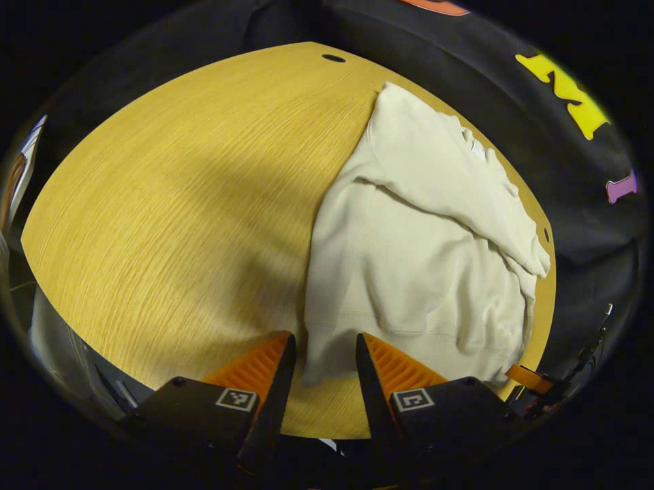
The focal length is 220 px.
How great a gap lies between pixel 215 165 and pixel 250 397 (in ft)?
0.616

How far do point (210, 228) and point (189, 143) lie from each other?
0.103m

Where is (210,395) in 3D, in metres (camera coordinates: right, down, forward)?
(-0.051, 0.073, 0.062)

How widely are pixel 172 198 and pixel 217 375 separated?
5.89 inches

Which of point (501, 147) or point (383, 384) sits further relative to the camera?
point (501, 147)

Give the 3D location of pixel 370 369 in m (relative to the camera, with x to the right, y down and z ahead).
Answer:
(0.024, 0.080, 0.103)

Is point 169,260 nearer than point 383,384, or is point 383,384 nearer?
point 383,384

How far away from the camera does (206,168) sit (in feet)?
0.508

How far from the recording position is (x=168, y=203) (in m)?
0.139

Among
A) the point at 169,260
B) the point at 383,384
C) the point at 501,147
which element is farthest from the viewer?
the point at 501,147

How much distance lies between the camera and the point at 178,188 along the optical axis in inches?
5.67

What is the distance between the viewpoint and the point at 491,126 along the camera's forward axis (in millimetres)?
373

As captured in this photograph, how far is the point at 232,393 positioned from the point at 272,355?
4.5cm

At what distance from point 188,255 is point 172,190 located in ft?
0.216

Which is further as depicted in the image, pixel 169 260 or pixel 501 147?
pixel 501 147

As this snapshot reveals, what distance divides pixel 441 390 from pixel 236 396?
90mm

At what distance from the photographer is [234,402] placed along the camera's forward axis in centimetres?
6.0

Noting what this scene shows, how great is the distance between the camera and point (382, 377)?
0.090 meters

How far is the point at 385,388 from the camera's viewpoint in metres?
0.080

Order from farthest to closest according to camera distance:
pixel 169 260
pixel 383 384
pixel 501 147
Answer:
1. pixel 501 147
2. pixel 169 260
3. pixel 383 384

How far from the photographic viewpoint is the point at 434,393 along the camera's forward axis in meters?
0.065

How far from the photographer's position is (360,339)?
5.39 inches

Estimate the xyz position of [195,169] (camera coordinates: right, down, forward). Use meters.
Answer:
(-0.113, -0.073, 0.151)
